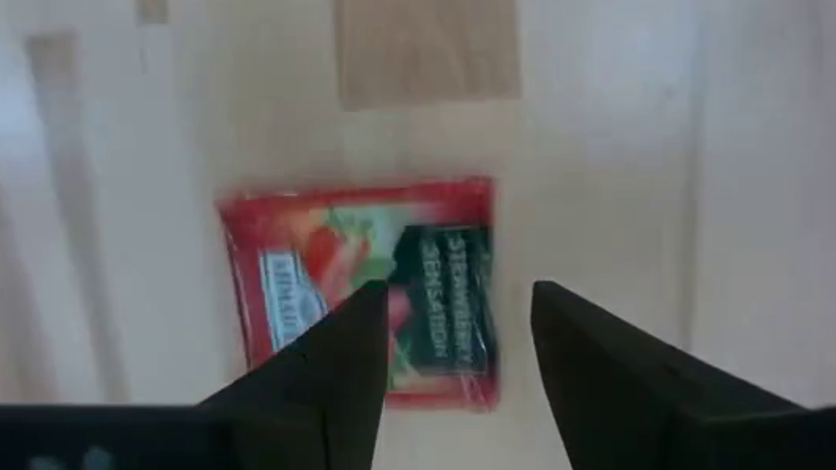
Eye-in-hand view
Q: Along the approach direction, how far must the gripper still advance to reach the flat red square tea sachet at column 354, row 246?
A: The flat red square tea sachet at column 354, row 246: 2.5 centimetres.
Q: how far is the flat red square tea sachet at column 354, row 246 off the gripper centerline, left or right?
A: Approximately 2.5 centimetres to the left.
